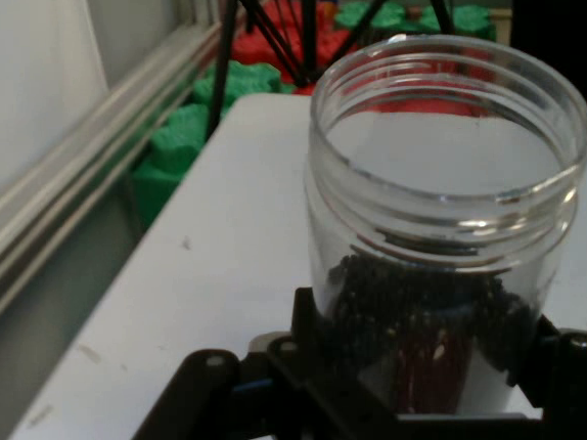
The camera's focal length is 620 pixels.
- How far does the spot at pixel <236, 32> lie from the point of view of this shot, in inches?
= 41.7
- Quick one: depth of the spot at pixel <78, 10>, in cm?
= 77.2
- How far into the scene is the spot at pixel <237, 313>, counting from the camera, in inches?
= 18.5
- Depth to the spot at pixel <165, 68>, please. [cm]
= 89.6
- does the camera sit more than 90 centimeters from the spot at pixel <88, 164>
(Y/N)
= N.
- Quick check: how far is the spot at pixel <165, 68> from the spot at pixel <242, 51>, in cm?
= 17.1
